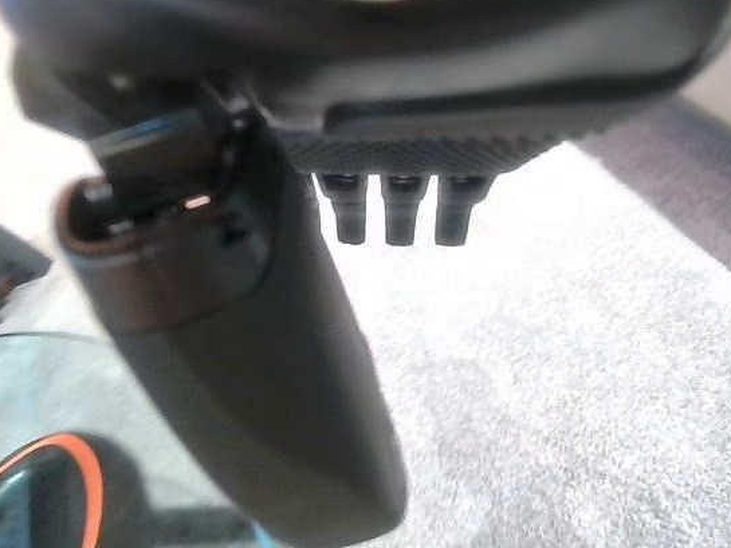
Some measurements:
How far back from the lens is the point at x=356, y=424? roughly 8.8 cm
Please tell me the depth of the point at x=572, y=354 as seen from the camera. roughly 56.3 cm
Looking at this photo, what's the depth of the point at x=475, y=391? roughly 57.9 cm
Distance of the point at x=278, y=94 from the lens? roughly 6.0 cm
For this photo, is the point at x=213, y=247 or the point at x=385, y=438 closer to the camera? the point at x=213, y=247
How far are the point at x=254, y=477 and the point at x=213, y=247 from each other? roughly 4.9 cm
